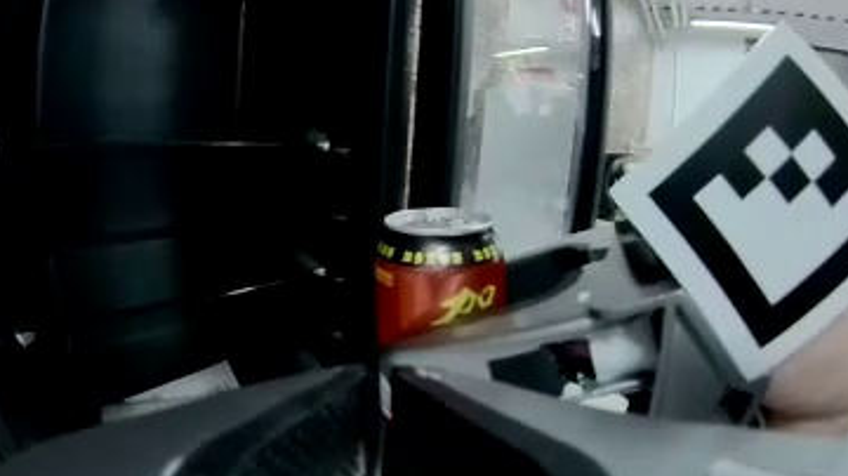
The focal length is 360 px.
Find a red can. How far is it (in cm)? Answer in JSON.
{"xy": [439, 276], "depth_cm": 14.5}
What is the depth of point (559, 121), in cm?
46.6
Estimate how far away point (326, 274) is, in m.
0.396
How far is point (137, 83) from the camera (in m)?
0.419
